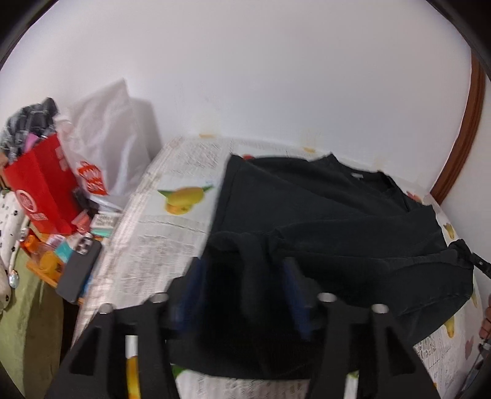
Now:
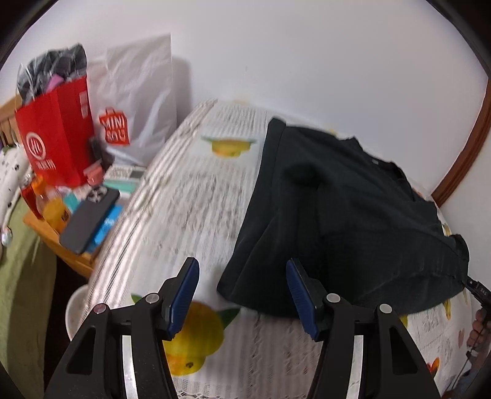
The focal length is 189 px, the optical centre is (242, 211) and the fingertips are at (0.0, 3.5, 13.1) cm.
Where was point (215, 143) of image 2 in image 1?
[170, 196]
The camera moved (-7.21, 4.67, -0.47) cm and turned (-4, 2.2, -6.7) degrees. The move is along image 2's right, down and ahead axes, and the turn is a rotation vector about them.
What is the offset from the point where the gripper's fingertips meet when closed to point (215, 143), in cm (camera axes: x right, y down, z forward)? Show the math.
Same point in image 1: (170, 196)
Lens distortion: small
With the camera's turn undone = (170, 196) rotated by (4, -2.2, 6.7) degrees = (164, 173)
Disparity in x = 164 - 215 = -51 px
Pixels from centre = 164 - 242 = -78 px
Depth = (focal length * move right - pixels from centre * move ahead) / disparity = (189 * (-7.21) - (-78) * (-0.47)) / (-51) = (-1362.69 - 36.66) / (-51) = -1399.35 / (-51) = 27.4 cm
Right of the camera: about -4.1 cm
Down from the camera: about -10.5 cm
From the fingertips = (right, down, depth) - fingertips = (-4.1, -10.5, 27.4) - (0.0, 3.5, 13.1) = (-4.1, -14.0, 14.3) cm
Between the fingers? no
